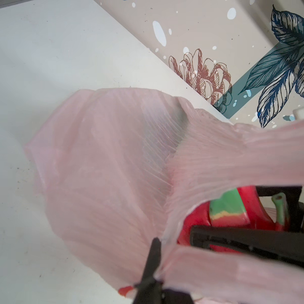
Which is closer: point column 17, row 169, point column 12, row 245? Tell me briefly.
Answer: It looks like point column 12, row 245 is nearer.
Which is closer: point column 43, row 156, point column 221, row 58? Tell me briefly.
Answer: It looks like point column 43, row 156 is nearer.
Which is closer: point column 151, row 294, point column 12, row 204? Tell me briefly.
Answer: It looks like point column 151, row 294 is nearer.
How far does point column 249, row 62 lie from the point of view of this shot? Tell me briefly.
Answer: It's 51 cm away.
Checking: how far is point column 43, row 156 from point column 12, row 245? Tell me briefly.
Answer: They're about 9 cm apart.
